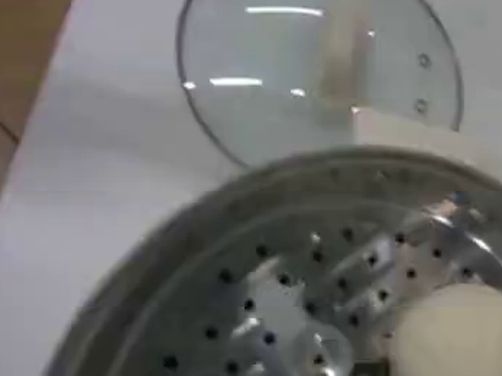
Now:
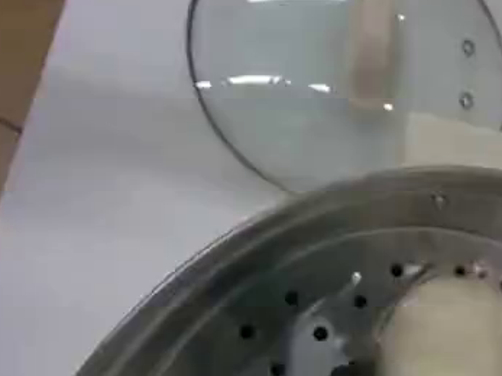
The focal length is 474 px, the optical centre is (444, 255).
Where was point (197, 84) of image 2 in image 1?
[184, 84]
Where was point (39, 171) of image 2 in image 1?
[45, 154]
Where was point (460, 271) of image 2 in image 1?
[401, 238]
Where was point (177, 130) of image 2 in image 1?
[167, 124]
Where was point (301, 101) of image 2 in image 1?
[277, 103]
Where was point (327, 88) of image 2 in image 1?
[302, 93]
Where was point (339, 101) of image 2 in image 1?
[310, 103]
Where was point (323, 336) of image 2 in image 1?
[287, 283]
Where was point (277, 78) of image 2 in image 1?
[255, 82]
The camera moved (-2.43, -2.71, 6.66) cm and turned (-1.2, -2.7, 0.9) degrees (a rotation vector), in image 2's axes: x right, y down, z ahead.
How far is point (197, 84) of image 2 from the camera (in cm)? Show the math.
Same point in image 1: (184, 84)
Lens distortion: small
Corrected for the turn = (184, 84) rotated by (1.2, 2.7, -0.9) degrees = (208, 81)
Disparity in x = 208 - 197 = 11 px
Pixels from centre = 208 - 444 = -236 px
Depth = (focal length × move right - pixels from centre × move ahead) / disparity = (474 × (-2.43) - (-236) × 6.66) / 11 = (-1151.82 - (-1571.76)) / 11 = 419.94 / 11 = 38.2 cm
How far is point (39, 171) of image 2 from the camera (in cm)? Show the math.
Same point in image 1: (45, 154)
Lens distortion: too large to triangulate
Depth by eye ≈ 33.7 cm
